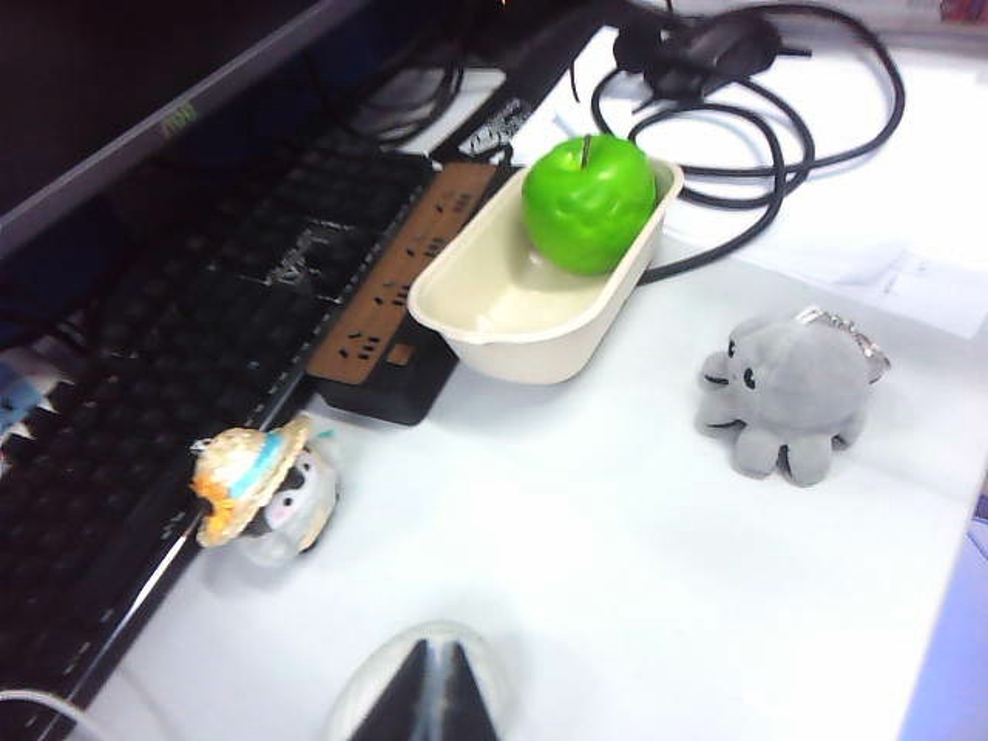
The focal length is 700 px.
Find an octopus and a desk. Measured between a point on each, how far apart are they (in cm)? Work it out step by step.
Octopus: pixel (788, 394), depth: about 31.3 cm
Desk: pixel (587, 573), depth: about 32.2 cm
Offset in the image plane: about 12.1 cm
Depth offset = 32.2 - 31.3 = 0.9 cm
Distance = sqrt(offset in the image plane^2 + depth offset^2) = sqrt(12.1^2 + 0.9^2) = 12.1 cm
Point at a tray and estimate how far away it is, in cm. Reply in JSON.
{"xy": [510, 317], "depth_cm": 43.0}
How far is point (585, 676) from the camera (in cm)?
29.3
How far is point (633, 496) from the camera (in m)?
0.342
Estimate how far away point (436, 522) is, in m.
0.358
